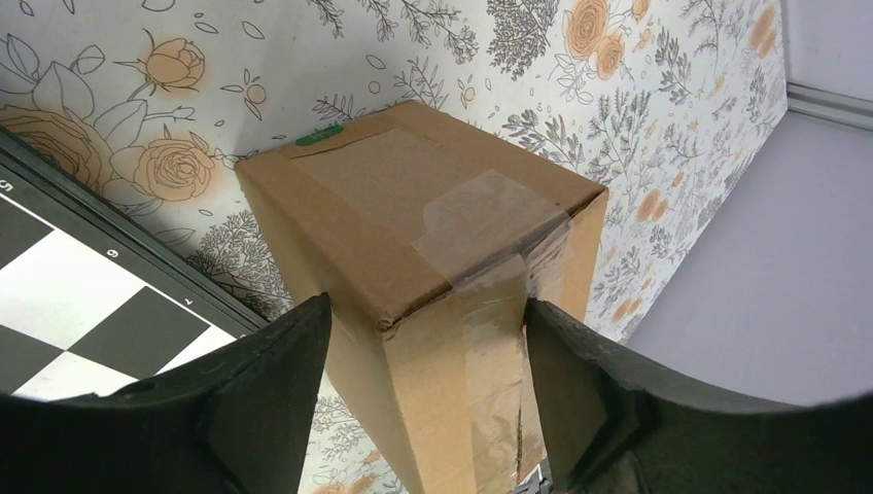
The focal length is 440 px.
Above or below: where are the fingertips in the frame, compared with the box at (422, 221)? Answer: Below
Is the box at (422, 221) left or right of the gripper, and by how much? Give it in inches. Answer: Left by 0.1 in
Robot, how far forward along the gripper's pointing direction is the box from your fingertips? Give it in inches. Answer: 0.5 in
